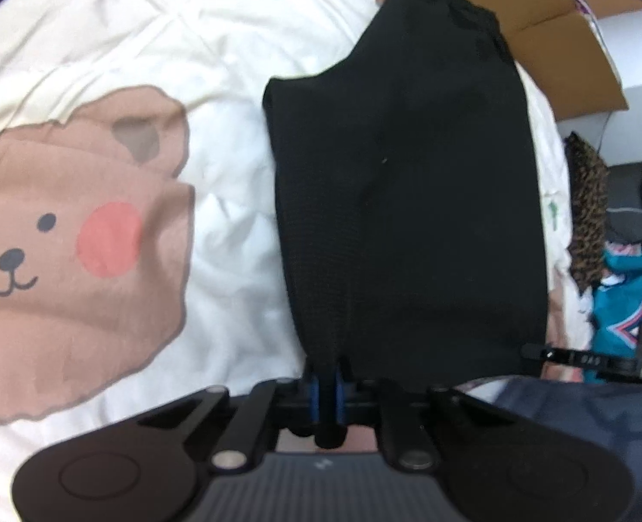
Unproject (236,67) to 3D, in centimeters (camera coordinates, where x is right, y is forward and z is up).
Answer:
(-6.2, 18.9, 14.1)

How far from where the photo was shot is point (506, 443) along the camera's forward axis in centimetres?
5.1

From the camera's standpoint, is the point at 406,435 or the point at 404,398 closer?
the point at 406,435

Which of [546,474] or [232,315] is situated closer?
[546,474]

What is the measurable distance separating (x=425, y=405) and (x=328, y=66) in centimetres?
26.4

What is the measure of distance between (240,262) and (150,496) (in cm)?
14.9

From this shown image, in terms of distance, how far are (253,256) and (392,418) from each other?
13.6 centimetres

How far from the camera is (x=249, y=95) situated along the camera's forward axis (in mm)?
193

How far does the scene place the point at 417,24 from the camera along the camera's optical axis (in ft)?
0.91

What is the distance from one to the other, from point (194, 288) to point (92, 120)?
12.3 cm

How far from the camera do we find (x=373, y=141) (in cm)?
22.2

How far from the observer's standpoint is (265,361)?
7.05 inches

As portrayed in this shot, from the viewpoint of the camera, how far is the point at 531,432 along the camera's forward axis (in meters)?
0.05

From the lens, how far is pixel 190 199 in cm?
16.6

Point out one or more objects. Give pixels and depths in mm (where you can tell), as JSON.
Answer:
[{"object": "black garment", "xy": [408, 211]}, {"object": "cream bedsheet", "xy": [223, 73], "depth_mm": 184}]

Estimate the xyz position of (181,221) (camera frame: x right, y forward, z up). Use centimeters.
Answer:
(-7.9, 16.2, 2.3)

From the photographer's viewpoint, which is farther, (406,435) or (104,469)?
(406,435)

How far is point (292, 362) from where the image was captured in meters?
0.19
